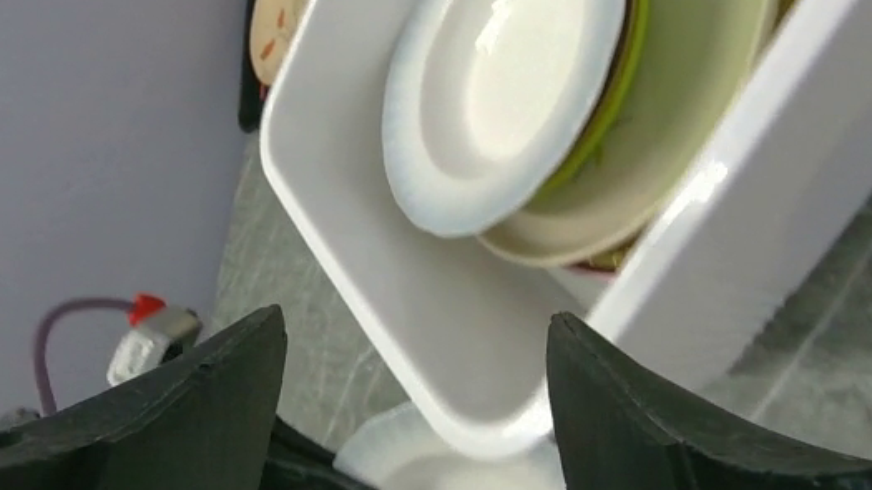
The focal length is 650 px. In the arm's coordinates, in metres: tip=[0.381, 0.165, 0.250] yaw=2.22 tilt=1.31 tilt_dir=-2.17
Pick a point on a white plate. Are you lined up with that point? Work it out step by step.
White plate: pixel (509, 39)
Where the gripper would land if it went straight down: (824, 381)
Error right in the picture ≈ -0.085 m
Error up in the picture ≈ 0.174 m
Picture right, in the arm's axes = (cos(yaw), sin(yaw)) = (cos(2.22), sin(2.22)) = (-0.605, 0.797)
Picture up, in the arm's axes = (-sin(yaw), cos(yaw)) = (-0.797, -0.605)
Move = error right × picture right + error up × picture up = -0.085 × (-0.605, 0.797) + 0.174 × (-0.797, -0.605) = (-0.087, -0.173) m
Goal = tip + move = (0.381, 0.165) + (-0.087, -0.173) = (0.294, -0.008) m
Length of the move = √((-0.087)² + (-0.173)²) = 0.194 m
Lined up (within 0.02 m)? 0.194 ≥ 0.02, so no
